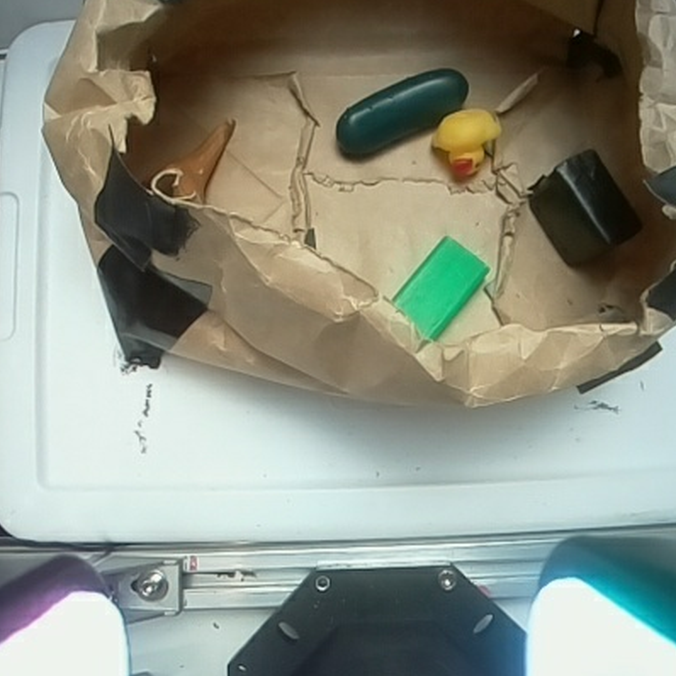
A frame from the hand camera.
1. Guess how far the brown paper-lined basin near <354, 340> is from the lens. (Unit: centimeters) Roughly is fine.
It's 18 cm away.
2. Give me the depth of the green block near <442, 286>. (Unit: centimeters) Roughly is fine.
I'd estimate 29 cm.
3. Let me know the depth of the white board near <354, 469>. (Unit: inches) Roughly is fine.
Roughly 12 in from the viewpoint.
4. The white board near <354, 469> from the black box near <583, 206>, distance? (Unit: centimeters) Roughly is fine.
They're about 17 cm apart.
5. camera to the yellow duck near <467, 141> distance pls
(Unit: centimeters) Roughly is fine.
The yellow duck near <467, 141> sits about 28 cm away.
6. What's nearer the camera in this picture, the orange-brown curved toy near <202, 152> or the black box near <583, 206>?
The black box.
